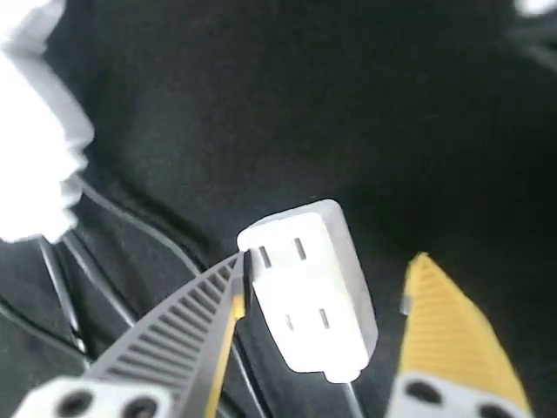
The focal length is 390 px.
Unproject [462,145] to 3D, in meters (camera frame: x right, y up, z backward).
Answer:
(0.057, 0.017, -0.116)

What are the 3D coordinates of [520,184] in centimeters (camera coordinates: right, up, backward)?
(7.2, 0.6, -11.5)

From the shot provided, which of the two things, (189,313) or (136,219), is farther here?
(136,219)

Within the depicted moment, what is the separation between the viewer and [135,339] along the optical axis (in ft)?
0.290

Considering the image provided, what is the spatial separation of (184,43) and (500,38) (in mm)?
94

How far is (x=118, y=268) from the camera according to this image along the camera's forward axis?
155 millimetres

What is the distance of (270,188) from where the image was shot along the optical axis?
133 millimetres

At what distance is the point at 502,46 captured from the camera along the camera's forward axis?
10.9 centimetres

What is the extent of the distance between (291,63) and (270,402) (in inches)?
4.79

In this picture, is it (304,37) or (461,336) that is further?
(304,37)

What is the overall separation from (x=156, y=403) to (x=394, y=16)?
11.4 centimetres

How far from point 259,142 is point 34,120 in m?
0.072

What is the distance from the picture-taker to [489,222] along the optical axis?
0.390 feet

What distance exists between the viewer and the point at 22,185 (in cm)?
13.6

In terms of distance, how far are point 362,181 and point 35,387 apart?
0.171m

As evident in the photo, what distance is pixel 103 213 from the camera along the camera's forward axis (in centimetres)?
15.2

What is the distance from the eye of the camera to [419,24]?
0.113m

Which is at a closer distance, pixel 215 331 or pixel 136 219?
pixel 215 331

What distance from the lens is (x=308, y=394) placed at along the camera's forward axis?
0.476 feet

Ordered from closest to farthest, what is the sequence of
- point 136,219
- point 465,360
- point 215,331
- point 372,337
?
point 465,360, point 215,331, point 372,337, point 136,219

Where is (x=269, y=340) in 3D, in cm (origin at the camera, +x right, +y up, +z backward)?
(0.0, -4.9, -14.4)

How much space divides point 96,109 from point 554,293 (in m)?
0.162

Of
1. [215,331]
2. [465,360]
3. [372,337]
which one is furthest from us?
[372,337]
